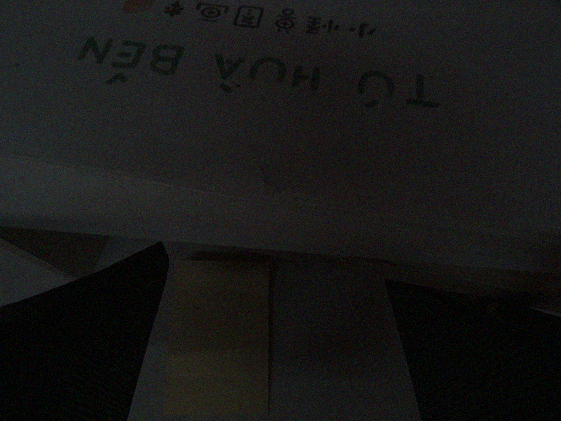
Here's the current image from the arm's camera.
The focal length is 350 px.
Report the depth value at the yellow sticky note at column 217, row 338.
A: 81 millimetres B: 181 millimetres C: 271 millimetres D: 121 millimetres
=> B: 181 millimetres
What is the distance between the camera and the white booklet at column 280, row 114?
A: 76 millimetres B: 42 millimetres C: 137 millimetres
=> A: 76 millimetres
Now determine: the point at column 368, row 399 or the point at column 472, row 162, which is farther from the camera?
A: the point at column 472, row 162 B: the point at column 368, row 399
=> B: the point at column 368, row 399
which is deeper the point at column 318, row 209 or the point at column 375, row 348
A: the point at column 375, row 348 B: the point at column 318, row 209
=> A: the point at column 375, row 348
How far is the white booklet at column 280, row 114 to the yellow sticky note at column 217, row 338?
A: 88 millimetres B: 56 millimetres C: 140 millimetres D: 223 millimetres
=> C: 140 millimetres
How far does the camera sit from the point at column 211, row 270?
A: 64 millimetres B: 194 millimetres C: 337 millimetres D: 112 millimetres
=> B: 194 millimetres
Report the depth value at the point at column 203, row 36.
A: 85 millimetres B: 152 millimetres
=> A: 85 millimetres
